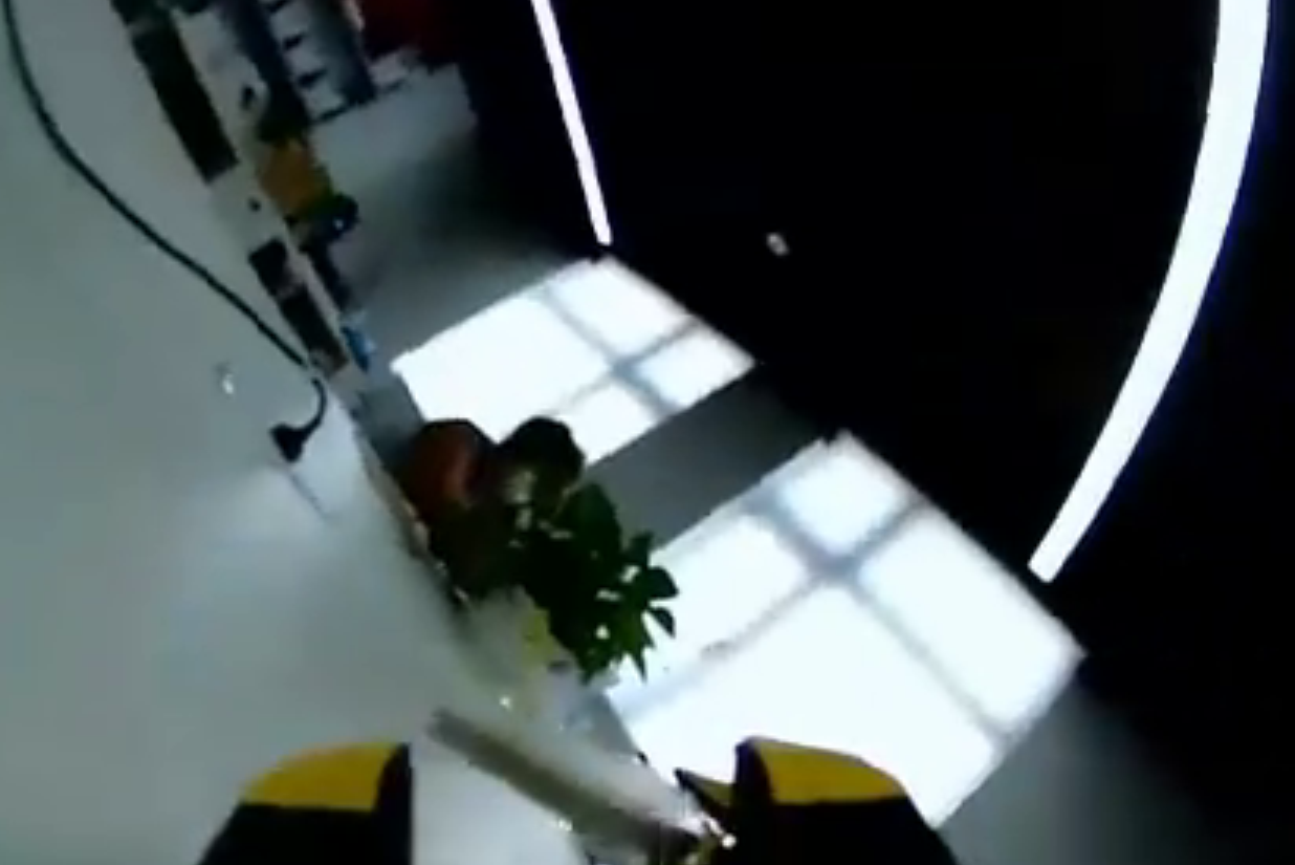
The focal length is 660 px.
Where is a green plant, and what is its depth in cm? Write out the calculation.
Position in the image: (592, 574)
Edge pixels: (546, 512), (647, 649)
Span in the image = √((647 − 546)² + (649 − 512)²) = 170 px
Real span ≈ 30.5 cm
Distance = focal length × real span / span in the image = 660 × 30.5 / 170 = 118.4 cm
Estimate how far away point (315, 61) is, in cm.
386.0
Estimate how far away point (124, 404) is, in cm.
24.9
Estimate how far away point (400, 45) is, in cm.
417.2
